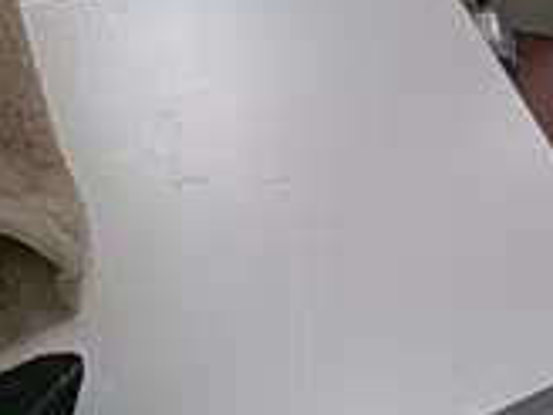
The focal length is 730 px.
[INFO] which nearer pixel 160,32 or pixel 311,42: pixel 160,32
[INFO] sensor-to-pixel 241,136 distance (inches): 13.9
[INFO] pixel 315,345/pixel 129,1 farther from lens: pixel 129,1
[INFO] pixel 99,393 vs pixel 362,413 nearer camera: pixel 99,393
